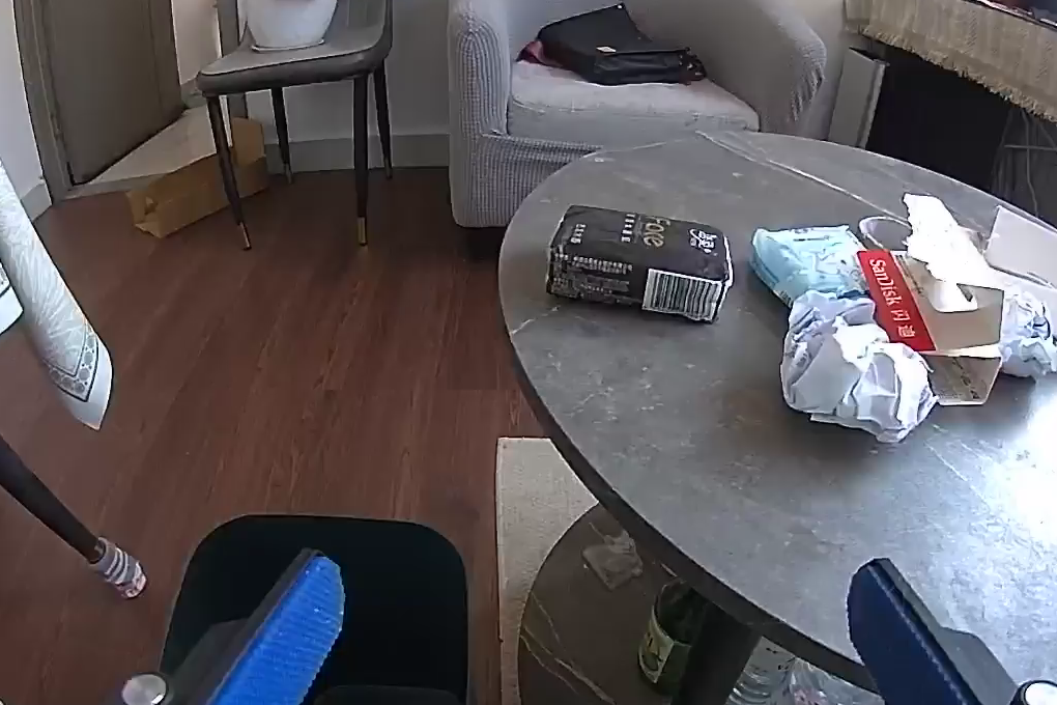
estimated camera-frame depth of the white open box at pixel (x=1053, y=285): 265 millimetres
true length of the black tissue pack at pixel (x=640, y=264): 74 millimetres
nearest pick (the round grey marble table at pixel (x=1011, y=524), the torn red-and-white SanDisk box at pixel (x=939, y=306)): the round grey marble table
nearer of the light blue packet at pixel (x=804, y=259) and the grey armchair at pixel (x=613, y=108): the light blue packet
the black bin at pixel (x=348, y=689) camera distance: 594 millimetres
